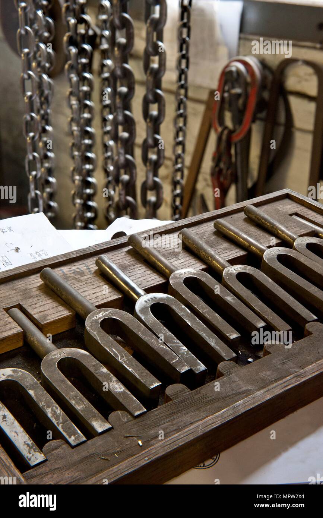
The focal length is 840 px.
**Question:** The surface at (74, 273) — depth? Round it.
**Answer:** I'd estimate 82 cm.

**Question:** how much farther is the metal tool hanging seen at (239, 135) compared to the tuning fork handle seen at (67, 293)
Round it.
**Answer:** Around 75 cm deeper.

**Question:** Is the surface at (320, 406) in front of the surface at (87, 190), as seen from the camera?
**Answer:** yes

**Question:** Say the depth of the tuning fork seen at (114, 348). Round it.
**Answer:** It's 72 cm away.

**Question:** So is the surface at (307, 405) further from the camera than 40 cm, would you say?
**Answer:** yes

**Question:** how far apart the tuning fork seen at (114, 348) and the metal tool hanging seen at (239, 135)
Round it.
**Answer:** Close to 88 cm.

